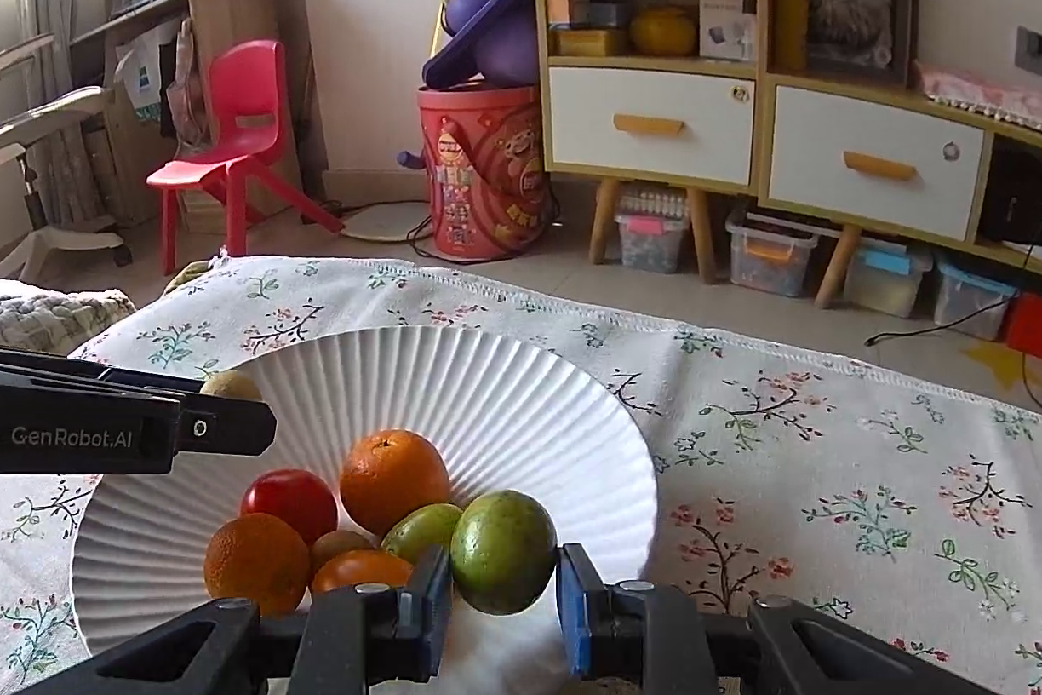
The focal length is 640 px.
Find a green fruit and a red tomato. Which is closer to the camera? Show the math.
Green fruit: at (505, 535), depth ≈ 13.1 cm
Red tomato: at (292, 496), depth ≈ 21.5 cm
Compare the depths: 13.1 < 21.5
Closer: green fruit
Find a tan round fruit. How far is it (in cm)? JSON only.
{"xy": [320, 550], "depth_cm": 20.0}
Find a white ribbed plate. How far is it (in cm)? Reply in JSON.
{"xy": [509, 416], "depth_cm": 25.9}
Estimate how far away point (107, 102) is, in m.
1.359
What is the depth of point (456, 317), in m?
0.375
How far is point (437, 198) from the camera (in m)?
1.237
